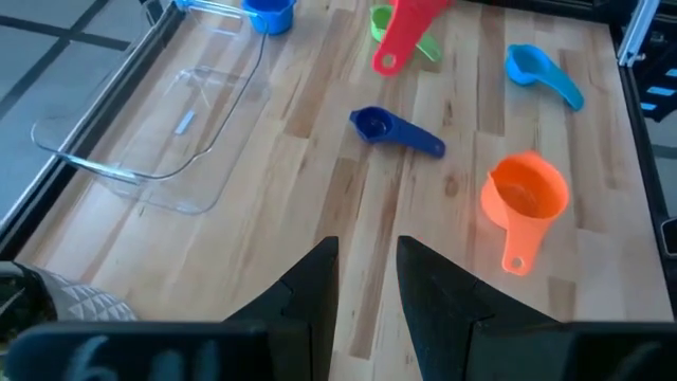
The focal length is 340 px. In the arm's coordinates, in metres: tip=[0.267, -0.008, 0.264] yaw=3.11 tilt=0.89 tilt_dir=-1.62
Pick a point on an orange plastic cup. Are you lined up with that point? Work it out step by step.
Orange plastic cup: at (525, 189)
Where the gripper would land if lowered straight down: (344, 352)
Gap right in the image: about 0.228 m
Gap up in the image: about 0.186 m
Image right, in the arm's axes = (cos(yaw), sin(yaw)) = (cos(3.11), sin(3.11)) = (-1.000, 0.032)
Image up, in the arm's axes = (-sin(yaw), cos(yaw)) = (-0.032, -1.000)
Move = gap right * image right + gap up * image up = 0.228 * (-1.000, 0.032) + 0.186 * (-0.032, -1.000) = (-0.234, -0.179) m
New position = tip + move = (0.267, -0.008) + (-0.234, -0.179) = (0.033, -0.187) m
Distance to move = sqrt((-0.234)^2 + (-0.179)^2) = 0.295 m
Lined up (within 0.02 m)? 0.295 >= 0.02, so no
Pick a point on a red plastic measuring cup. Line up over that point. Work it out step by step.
Red plastic measuring cup: at (415, 22)
Where the gripper would land if lowered straight down: (344, 352)
Gap right in the image: about 0.048 m
Gap up in the image: about 0.210 m
Image right, in the arm's axes = (cos(yaw), sin(yaw)) = (cos(3.11), sin(3.11)) = (-1.000, 0.032)
Image up, in the arm's axes = (-sin(yaw), cos(yaw)) = (-0.032, -1.000)
Move = gap right * image right + gap up * image up = 0.048 * (-1.000, 0.032) + 0.210 * (-0.032, -1.000) = (-0.055, -0.208) m
New position = tip + move = (0.267, -0.008) + (-0.055, -0.208) = (0.212, -0.216) m
Distance to move = sqrt((-0.055)^2 + (-0.208)^2) = 0.215 m
Lined up before the move (within 0.02 m)? 0.215 >= 0.02, so no
